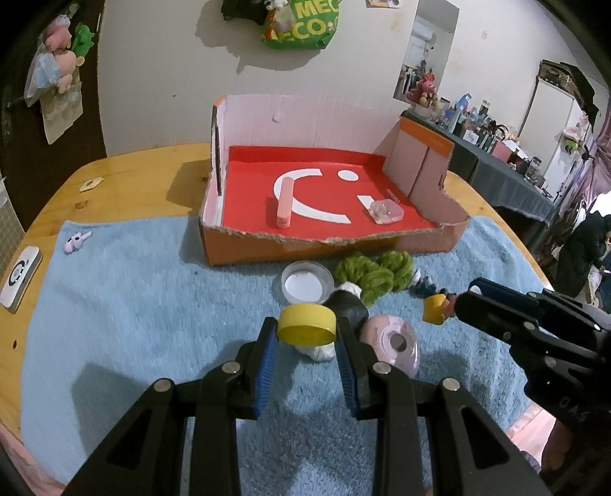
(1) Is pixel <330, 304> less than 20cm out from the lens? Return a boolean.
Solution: True
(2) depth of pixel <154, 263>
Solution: ~17.8cm
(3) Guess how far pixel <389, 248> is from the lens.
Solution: ~20.4cm
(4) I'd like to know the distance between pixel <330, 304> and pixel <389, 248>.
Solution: ~8.3cm
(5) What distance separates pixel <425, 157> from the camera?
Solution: ~27.8cm
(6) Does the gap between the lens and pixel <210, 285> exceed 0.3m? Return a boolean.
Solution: False
